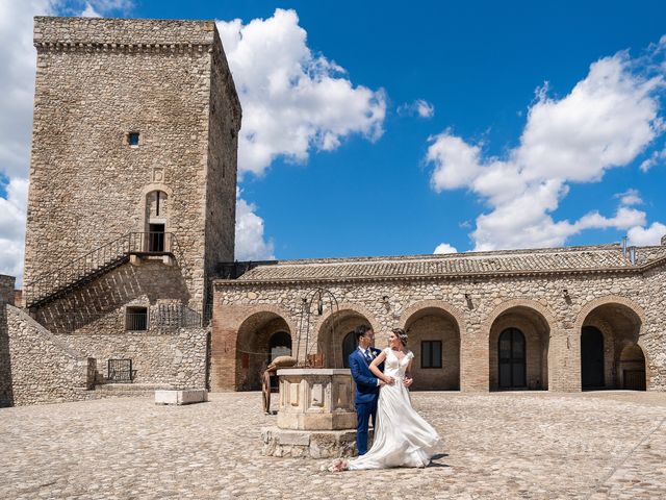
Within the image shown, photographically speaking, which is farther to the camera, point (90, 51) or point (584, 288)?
point (90, 51)

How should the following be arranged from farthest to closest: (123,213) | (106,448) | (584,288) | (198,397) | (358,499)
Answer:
(123,213)
(584,288)
(198,397)
(106,448)
(358,499)

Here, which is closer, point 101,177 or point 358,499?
point 358,499

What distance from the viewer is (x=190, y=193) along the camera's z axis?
83.6ft

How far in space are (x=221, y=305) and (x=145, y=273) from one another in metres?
3.88

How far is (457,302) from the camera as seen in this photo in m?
22.0

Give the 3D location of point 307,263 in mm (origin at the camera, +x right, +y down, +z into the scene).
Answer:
(-1171, 597, 26797)

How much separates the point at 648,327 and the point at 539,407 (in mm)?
8190

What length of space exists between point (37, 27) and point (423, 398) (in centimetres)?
2323

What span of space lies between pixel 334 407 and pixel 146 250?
18570mm

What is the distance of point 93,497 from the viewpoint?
617 centimetres

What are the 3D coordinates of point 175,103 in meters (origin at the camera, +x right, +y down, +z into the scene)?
(-7.03, -6.52, 26.03)

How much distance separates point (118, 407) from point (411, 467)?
36.8 feet

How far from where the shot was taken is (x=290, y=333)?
23.5 meters

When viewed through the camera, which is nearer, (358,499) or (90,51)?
(358,499)

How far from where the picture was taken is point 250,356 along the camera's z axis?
24562 millimetres

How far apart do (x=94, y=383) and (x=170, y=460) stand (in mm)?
14564

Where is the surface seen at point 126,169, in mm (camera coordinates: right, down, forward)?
(-9128, -3564, 25781)

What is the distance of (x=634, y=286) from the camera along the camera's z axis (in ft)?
68.1

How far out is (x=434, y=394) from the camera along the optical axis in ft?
67.6

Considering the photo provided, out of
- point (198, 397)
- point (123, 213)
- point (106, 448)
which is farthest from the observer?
point (123, 213)

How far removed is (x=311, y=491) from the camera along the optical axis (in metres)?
6.32

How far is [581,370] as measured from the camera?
72.9 feet
